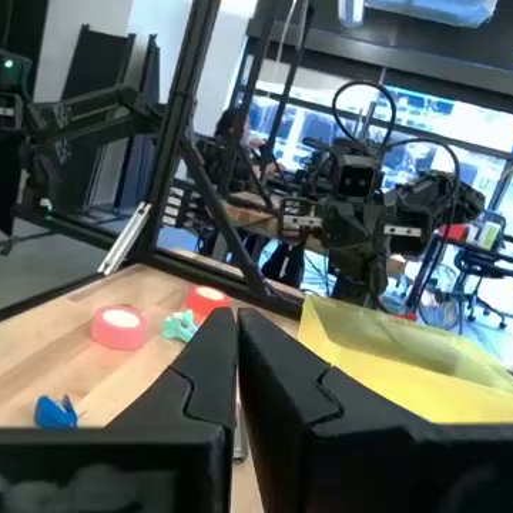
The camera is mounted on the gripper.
sensor-to-red tape roll @ (120, 322) distance (centimeters):
52.8
the red tape roll @ (120, 322) measured width (centimeters):
6.1
